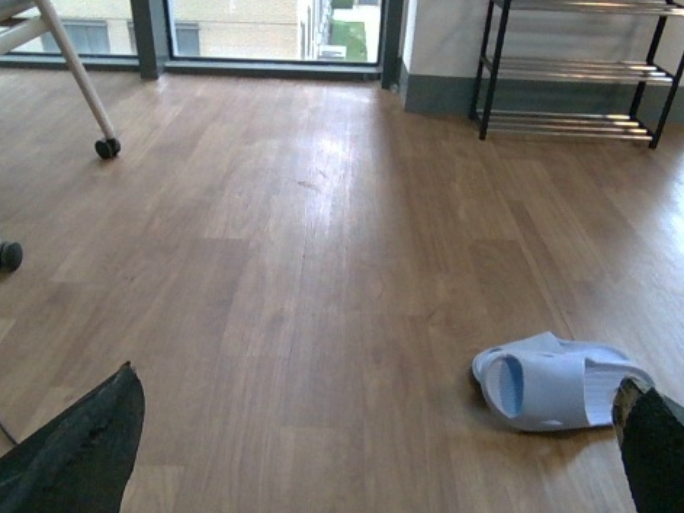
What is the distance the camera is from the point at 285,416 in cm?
71.9

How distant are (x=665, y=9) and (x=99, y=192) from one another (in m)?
1.506

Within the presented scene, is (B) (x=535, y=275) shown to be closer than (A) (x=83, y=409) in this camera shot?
No

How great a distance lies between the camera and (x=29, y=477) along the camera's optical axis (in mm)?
70

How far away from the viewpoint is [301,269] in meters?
1.015

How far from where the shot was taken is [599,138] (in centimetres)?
165.5

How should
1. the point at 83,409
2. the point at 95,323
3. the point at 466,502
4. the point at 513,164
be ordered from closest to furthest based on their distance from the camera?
1. the point at 83,409
2. the point at 466,502
3. the point at 95,323
4. the point at 513,164

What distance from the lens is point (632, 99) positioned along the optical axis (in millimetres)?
1799

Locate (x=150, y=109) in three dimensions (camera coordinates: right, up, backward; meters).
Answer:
(-0.593, 0.453, -1.774)

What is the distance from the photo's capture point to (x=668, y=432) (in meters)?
0.086

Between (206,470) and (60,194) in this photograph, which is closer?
(206,470)

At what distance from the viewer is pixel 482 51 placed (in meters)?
1.695

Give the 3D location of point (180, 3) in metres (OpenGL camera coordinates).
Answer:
(-0.592, 0.927, -2.112)

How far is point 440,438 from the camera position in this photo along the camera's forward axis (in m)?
0.708

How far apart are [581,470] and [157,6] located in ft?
6.582

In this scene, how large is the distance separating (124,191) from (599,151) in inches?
47.69

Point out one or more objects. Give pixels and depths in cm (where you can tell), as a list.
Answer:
- slides [554,382]: 70.7 cm
- rack [590,6]

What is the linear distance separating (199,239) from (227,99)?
0.921 metres
